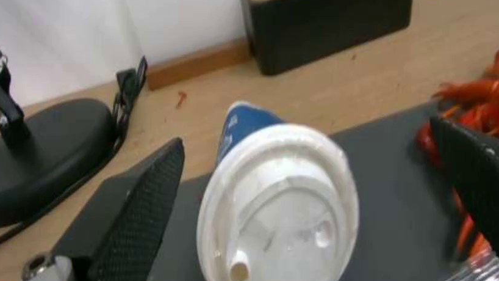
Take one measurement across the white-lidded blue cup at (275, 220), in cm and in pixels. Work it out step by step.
True span ≈ 8.6 cm
Edges: (202, 198), (355, 244)
Span in pixels = √((355 − 202)² + (244 − 198)²) = 160 px
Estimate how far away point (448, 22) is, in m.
0.421
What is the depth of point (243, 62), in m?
0.443
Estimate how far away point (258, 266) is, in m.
0.145
